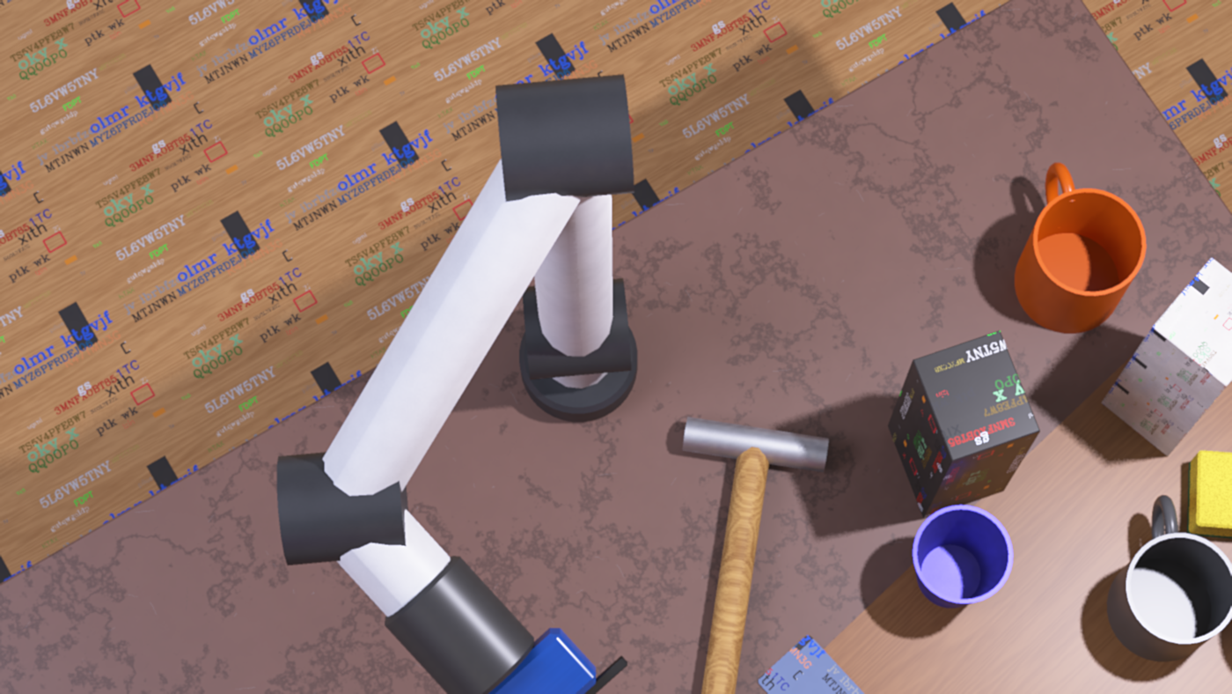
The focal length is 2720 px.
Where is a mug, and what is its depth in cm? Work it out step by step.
Location: (1170, 592)
Endpoints: (1141, 657), (1203, 538)
Size in the image = sqrt((1203 - 1141)**2 + (657 - 538)**2) = 134 px
True size ~ 10.3 cm
Distance from the camera = focal length * true size / size in the image = 2720 * 10.3 / 134 = 209.1 cm
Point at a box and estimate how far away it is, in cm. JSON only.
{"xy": [962, 424], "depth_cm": 192.0}
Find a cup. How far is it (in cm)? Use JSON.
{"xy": [961, 556], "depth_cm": 208.9}
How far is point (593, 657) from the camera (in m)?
2.074
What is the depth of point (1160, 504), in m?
2.039
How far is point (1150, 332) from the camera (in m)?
1.930
